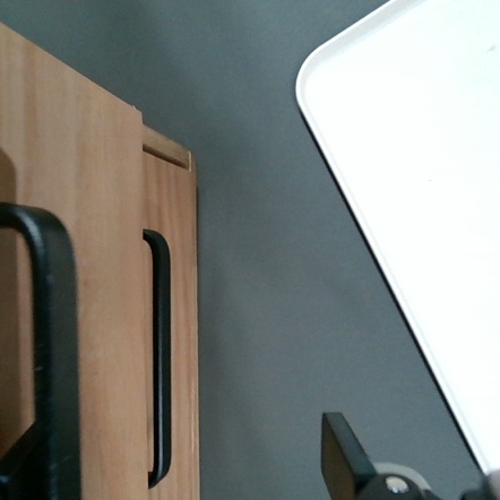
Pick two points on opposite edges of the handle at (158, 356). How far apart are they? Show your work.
True span ≈ 16.0 cm
Edges: (156, 232), (161, 478)
Apparent span = sqrt((161 - 156)^2 + (478 - 232)^2) = 246 px
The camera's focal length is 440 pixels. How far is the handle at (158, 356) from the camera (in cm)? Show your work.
Distance from the camera = focal length * true span / apparent span = 440 * 16.0 / 246 = 28.6 cm
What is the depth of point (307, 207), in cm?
36.9
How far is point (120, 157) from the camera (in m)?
0.239
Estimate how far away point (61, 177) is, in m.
0.196
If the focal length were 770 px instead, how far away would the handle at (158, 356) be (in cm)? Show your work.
Distance from the camera = focal length * true span / apparent span = 770 * 16.0 / 246 = 50.1 cm
